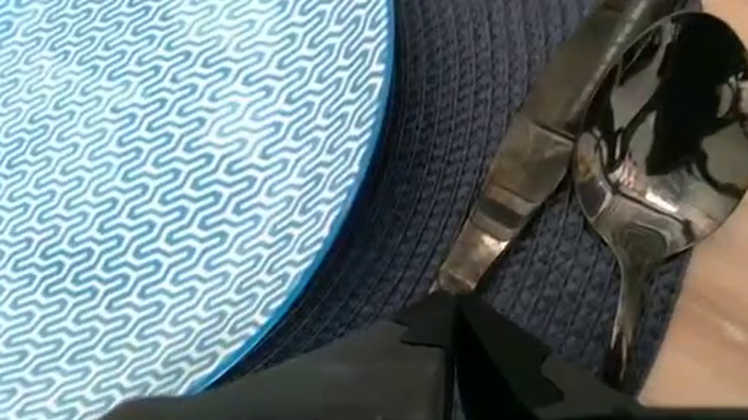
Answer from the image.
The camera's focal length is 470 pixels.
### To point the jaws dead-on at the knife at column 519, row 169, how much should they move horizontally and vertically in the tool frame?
right: 0.7in / up: 1.1in

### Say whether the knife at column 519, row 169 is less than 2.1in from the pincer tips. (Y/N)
Y

